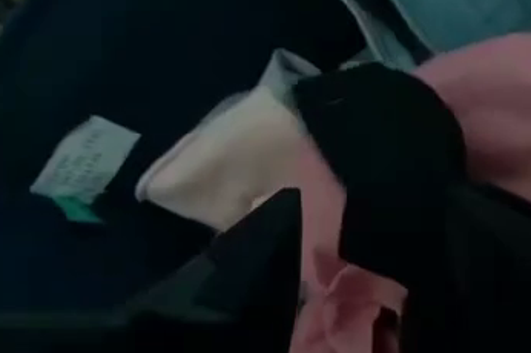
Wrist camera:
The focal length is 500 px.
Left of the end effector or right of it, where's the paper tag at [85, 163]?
left
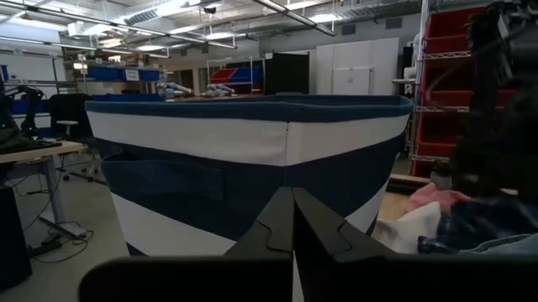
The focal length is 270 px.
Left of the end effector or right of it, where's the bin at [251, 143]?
left
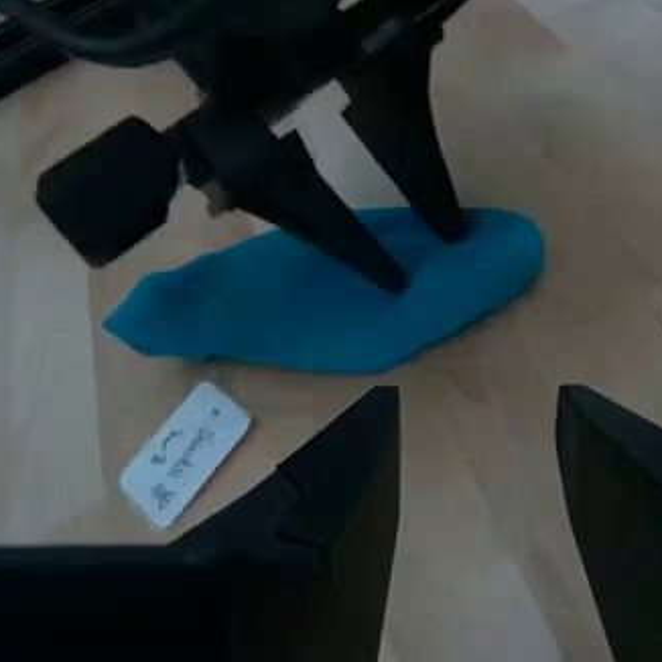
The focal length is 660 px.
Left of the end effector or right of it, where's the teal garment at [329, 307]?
left
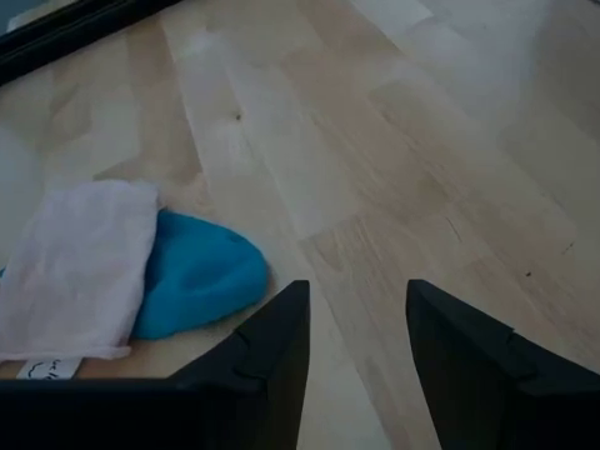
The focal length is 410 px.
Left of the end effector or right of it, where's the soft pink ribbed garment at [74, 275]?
left
